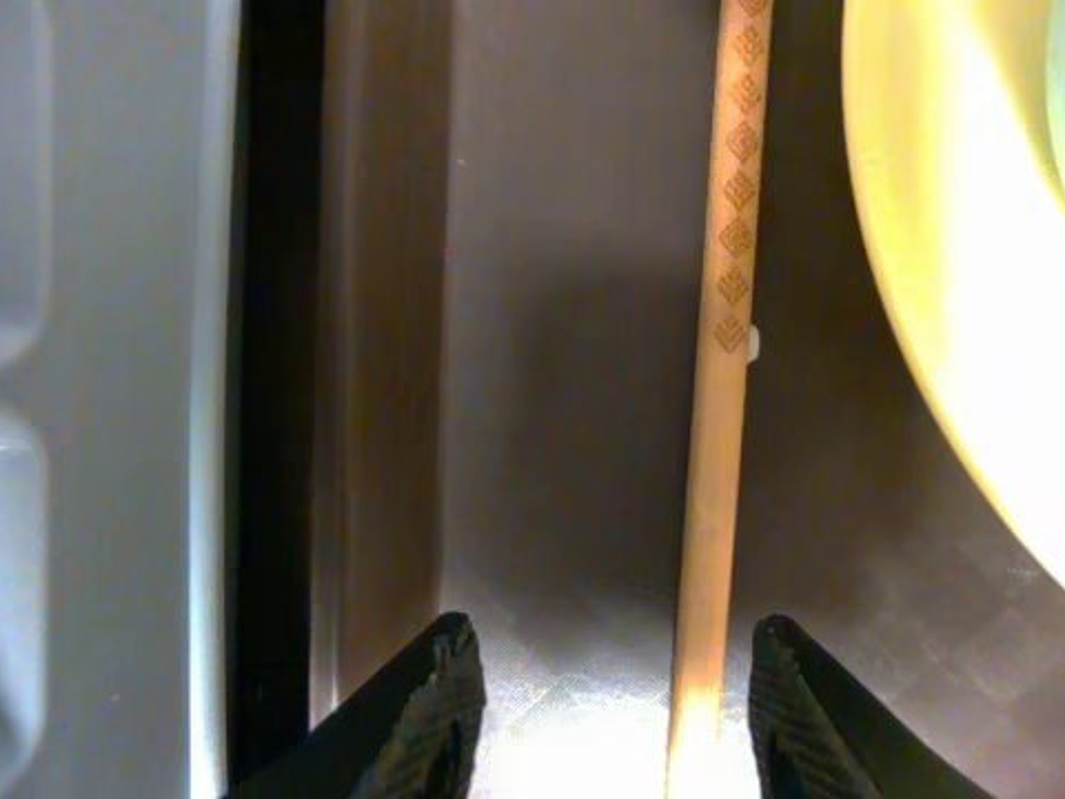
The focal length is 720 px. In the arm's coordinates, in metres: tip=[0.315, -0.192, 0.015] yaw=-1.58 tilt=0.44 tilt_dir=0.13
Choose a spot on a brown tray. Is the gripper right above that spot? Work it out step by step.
Brown tray: at (533, 334)
Spot straight below the gripper: (606, 613)
Offset right in the picture ~ -0.012 m
Offset up in the picture ~ 0.044 m
Picture right, in the arm's axes = (cos(yaw), sin(yaw)) = (cos(-1.58), sin(-1.58)) = (-0.009, -1.000)
Picture up, in the arm's axes = (-sin(yaw), cos(yaw)) = (1.000, -0.009)
Move = offset right * picture right + offset up * picture up = -0.012 * (-0.009, -1.000) + 0.044 * (1.000, -0.009) = (0.044, 0.012) m
New position = tip + move = (0.315, -0.192) + (0.044, 0.012) = (0.359, -0.180) m
Distance to move = sqrt(0.044**2 + 0.012**2) = 0.046 m
Lined up (within 0.02 m)? 0.046 >= 0.02, so no
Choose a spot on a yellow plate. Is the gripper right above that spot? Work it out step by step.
Yellow plate: at (1001, 354)
Spot straight below the gripper: (606, 613)
Offset right in the picture ~ 0.055 m
Offset up in the picture ~ 0.041 m
Picture right, in the arm's axes = (cos(yaw), sin(yaw)) = (cos(-1.58), sin(-1.58)) = (-0.009, -1.000)
Picture up, in the arm's axes = (-sin(yaw), cos(yaw)) = (1.000, -0.009)
Move = offset right * picture right + offset up * picture up = 0.055 * (-0.009, -1.000) + 0.041 * (1.000, -0.009) = (0.041, -0.055) m
New position = tip + move = (0.315, -0.192) + (0.041, -0.055) = (0.356, -0.247) m
Distance to move = sqrt(0.041**2 + (-0.055)**2) = 0.069 m
Lined up (within 0.02 m)? 0.069 >= 0.02, so no
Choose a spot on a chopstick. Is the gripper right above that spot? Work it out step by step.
Chopstick: at (728, 334)
Spot straight below the gripper: (606, 613)
Offset right in the picture ~ 0.018 m
Offset up in the picture ~ 0.044 m
Picture right, in the arm's axes = (cos(yaw), sin(yaw)) = (cos(-1.58), sin(-1.58)) = (-0.009, -1.000)
Picture up, in the arm's axes = (-sin(yaw), cos(yaw)) = (1.000, -0.009)
Move = offset right * picture right + offset up * picture up = 0.018 * (-0.009, -1.000) + 0.044 * (1.000, -0.009) = (0.044, -0.018) m
New position = tip + move = (0.315, -0.192) + (0.044, -0.018) = (0.359, -0.210) m
Distance to move = sqrt(0.044**2 + (-0.018)**2) = 0.048 m
Lined up (within 0.02 m)? 0.048 >= 0.02, so no
